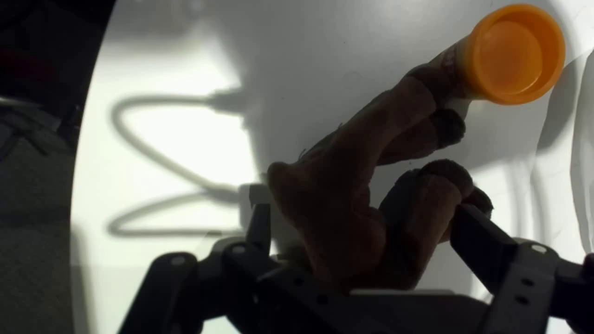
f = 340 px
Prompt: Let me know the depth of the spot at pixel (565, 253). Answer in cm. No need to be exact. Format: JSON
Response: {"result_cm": 25}

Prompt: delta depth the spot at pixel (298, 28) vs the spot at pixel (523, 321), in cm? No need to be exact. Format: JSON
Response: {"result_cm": 14}

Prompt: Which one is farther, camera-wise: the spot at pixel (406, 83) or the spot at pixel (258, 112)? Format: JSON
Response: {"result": "spot at pixel (258, 112)"}

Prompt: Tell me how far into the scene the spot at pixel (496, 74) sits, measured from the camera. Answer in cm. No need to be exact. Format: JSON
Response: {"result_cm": 18}

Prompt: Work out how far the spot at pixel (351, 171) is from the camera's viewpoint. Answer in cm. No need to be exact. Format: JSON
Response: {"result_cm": 17}

